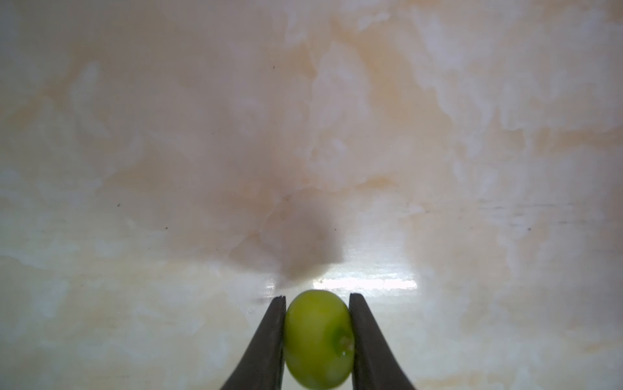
Q: How far from the camera would you say the surface at (x=115, y=134) is?
A: 8.9 cm.
Q: I'd like the distance from the camera to the surface at (x=340, y=168).
A: 10.0 cm.
Q: Please report the distance between the lens and the surface at (x=518, y=289).
A: 12.4 cm.
